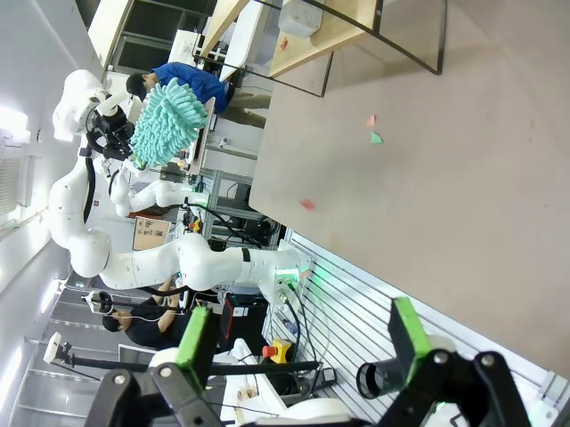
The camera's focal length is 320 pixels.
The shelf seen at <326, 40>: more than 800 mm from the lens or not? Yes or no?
No
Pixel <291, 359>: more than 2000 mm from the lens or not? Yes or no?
No
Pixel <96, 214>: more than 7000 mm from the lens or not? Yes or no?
No
